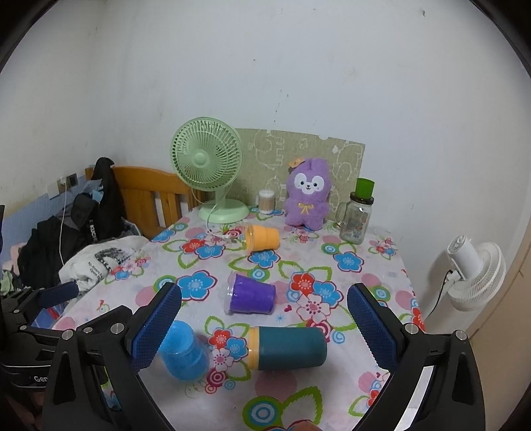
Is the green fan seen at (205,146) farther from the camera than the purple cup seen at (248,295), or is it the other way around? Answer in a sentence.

Given the green fan seen at (205,146) and the purple cup seen at (248,295), the farther one from the lens is the green fan.

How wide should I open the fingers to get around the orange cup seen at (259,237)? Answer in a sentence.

From the image, the width of the orange cup seen at (259,237) is estimated at 2.3in.

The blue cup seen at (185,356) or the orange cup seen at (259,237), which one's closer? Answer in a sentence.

Of the blue cup seen at (185,356) and the orange cup seen at (259,237), the one nearer the lens is the blue cup.

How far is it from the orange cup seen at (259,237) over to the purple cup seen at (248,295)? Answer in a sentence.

The estimated distance from the purple cup seen at (248,295) to the orange cup seen at (259,237) is 7.3in.

